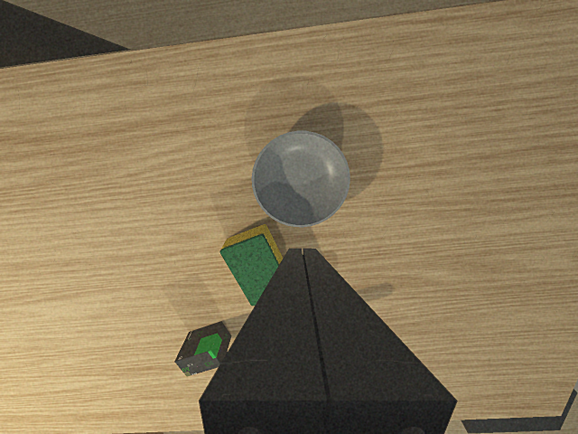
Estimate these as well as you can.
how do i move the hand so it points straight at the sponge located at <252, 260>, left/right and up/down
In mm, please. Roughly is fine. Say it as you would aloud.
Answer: Fifty-five millimetres left; one hundred three millimetres down.
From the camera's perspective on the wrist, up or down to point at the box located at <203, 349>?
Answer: Down.
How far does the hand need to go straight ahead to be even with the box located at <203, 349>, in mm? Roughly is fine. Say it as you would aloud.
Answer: One hundred forty-seven millimetres.
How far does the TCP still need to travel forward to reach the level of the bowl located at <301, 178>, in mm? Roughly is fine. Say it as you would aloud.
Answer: One hundred ninety-one millimetres.
